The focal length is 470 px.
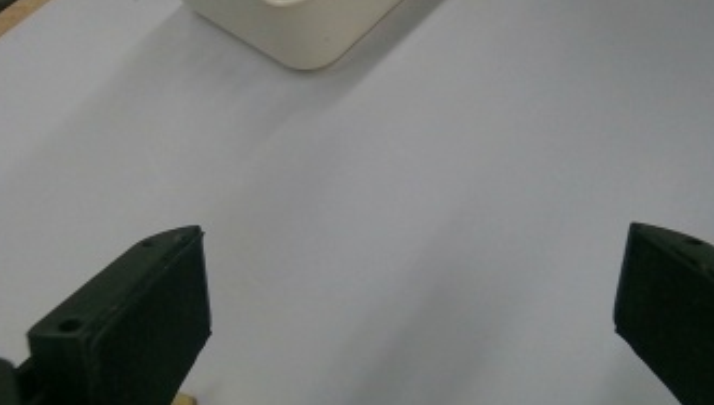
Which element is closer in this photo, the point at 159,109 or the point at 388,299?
the point at 388,299

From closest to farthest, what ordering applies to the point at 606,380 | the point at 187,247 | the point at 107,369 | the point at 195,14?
the point at 107,369 → the point at 187,247 → the point at 606,380 → the point at 195,14

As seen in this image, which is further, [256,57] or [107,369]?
[256,57]

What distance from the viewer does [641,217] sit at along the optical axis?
0.592 feet

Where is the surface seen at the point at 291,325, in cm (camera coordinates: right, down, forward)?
(-2.6, 4.9, 18.4)

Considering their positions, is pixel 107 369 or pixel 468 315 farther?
pixel 468 315

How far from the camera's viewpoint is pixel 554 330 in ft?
0.543

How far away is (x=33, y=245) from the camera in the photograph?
0.748 feet

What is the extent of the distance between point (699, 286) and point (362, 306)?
0.124m

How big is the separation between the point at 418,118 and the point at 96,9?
0.242m

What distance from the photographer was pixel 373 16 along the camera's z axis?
0.243 m

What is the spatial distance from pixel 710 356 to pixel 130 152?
0.252 metres

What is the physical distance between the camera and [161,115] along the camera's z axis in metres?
0.257

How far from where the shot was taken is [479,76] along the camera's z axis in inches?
9.08

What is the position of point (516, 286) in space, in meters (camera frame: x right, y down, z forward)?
(0.060, 0.032, 0.176)

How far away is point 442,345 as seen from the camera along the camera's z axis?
17.0cm

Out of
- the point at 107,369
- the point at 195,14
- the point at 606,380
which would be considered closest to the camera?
the point at 107,369

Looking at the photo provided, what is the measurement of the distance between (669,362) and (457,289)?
10.0cm

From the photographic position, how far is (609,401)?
0.496 feet

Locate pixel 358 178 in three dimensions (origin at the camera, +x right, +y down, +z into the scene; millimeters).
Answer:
(0, -11, 213)

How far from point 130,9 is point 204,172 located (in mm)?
156

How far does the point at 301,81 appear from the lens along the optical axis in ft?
0.822

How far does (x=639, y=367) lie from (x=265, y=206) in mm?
159
